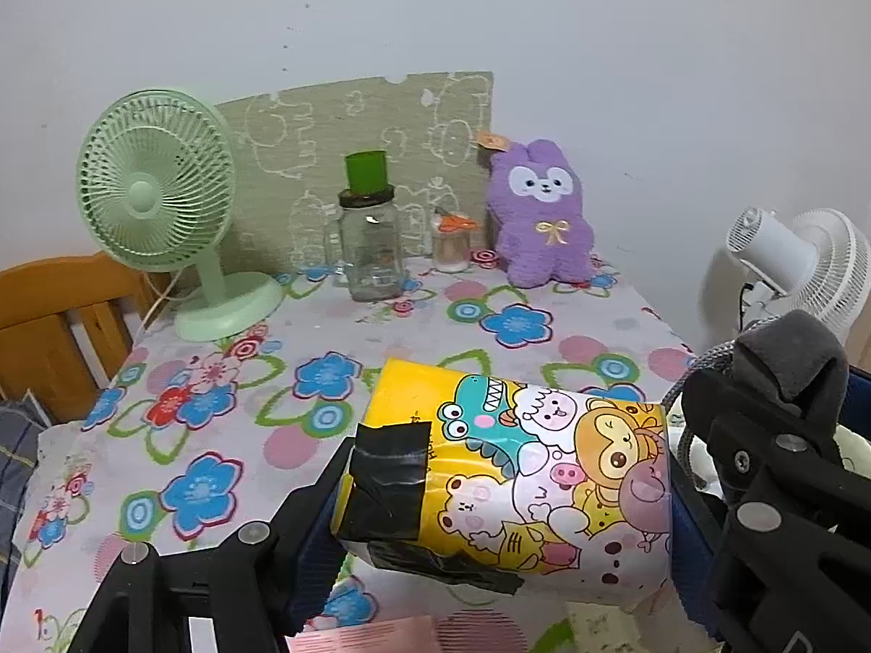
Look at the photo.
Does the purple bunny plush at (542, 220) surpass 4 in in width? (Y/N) Y
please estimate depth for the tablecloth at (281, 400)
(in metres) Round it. roughly 0.40 m
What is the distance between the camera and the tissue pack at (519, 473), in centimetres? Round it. roughly 9 cm
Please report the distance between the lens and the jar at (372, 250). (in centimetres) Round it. roughly 53 cm
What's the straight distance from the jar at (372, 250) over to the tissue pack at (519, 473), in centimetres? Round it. roughly 48 cm
